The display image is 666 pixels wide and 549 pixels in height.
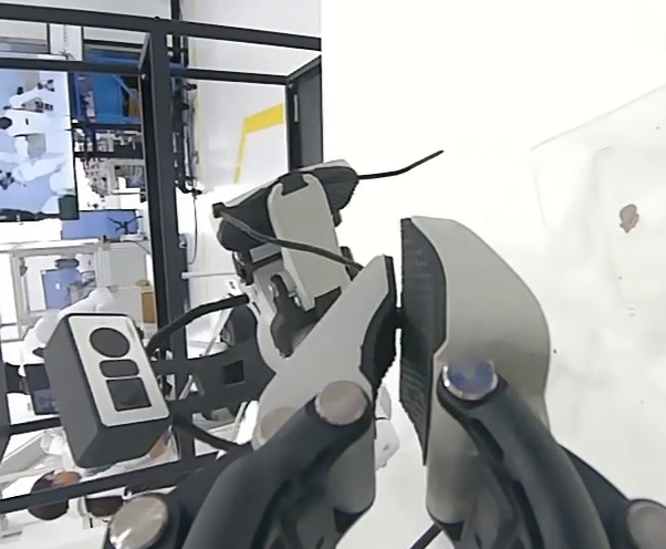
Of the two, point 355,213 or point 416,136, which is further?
point 355,213

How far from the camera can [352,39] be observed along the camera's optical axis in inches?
20.69

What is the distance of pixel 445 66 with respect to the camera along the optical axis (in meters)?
0.387

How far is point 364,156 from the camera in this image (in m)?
0.525

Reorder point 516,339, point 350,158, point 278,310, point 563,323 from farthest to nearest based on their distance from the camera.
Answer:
point 350,158 → point 563,323 → point 278,310 → point 516,339

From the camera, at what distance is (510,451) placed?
0.252 feet

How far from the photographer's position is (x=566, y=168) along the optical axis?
287 millimetres

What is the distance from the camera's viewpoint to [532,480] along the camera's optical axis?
0.238 feet

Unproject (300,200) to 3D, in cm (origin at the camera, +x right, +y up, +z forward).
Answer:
(-1.3, 2.5, 19.5)

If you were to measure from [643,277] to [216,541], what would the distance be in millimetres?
245

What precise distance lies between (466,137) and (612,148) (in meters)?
0.131

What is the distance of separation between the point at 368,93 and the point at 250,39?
473 mm

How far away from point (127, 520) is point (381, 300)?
0.056 meters

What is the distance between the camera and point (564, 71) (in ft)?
0.918

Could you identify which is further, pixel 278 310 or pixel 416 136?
pixel 416 136

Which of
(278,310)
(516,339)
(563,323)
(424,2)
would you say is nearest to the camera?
(516,339)

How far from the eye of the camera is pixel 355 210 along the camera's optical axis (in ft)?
1.838

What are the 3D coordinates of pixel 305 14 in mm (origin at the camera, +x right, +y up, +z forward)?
(-122, 975, 2002)

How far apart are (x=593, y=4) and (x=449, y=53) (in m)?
0.138

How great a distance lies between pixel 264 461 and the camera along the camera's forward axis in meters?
0.081

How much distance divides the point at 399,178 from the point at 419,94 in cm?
7.8

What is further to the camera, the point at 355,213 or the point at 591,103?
the point at 355,213

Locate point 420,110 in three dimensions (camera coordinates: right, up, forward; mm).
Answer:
(68, 130, 425)
